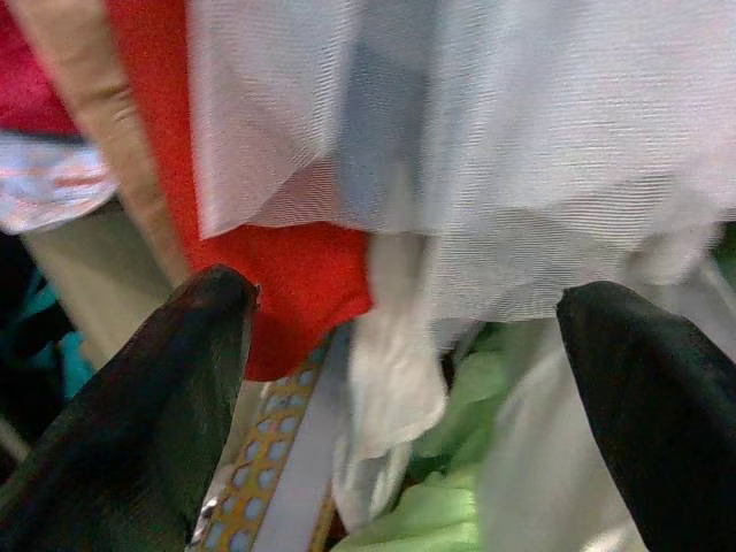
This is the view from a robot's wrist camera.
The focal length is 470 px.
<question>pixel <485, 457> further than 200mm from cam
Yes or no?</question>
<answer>Yes</answer>
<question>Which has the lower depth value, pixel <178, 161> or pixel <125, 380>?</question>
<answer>pixel <125, 380></answer>
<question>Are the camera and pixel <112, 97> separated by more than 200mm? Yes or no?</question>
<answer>No</answer>
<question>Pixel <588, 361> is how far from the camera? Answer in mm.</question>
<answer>91</answer>
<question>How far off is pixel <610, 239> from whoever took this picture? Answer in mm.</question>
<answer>110</answer>
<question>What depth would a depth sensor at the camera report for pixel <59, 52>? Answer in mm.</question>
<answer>126</answer>
